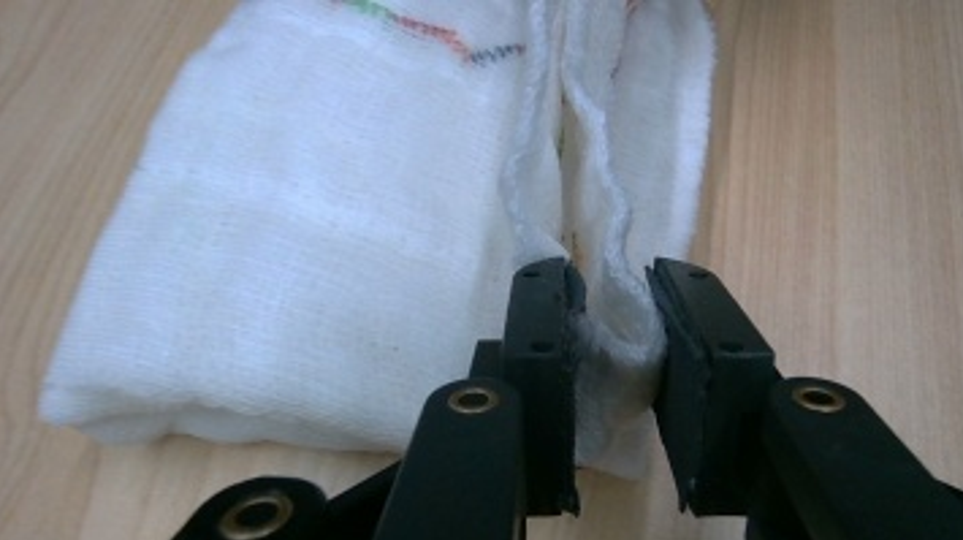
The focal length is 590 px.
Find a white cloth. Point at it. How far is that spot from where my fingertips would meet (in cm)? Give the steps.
Where the fingertips would meet: pixel (622, 336), depth ≈ 11.2 cm
White cloth: pixel (343, 196), depth ≈ 12.9 cm
Forward = object depth − fingertip depth = 12.9 − 11.2 = 1.7 cm
Right of the fingertips ≈ -6.0 cm
Down from the fingertips ≈ -3.0 cm
Straight-line distance = √(forward² + right² + down²) = √(1.7² + (-6.0)² + (-3.0)²) = 6.9 cm
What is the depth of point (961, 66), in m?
0.164
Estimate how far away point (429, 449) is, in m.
0.066
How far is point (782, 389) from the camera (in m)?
0.075
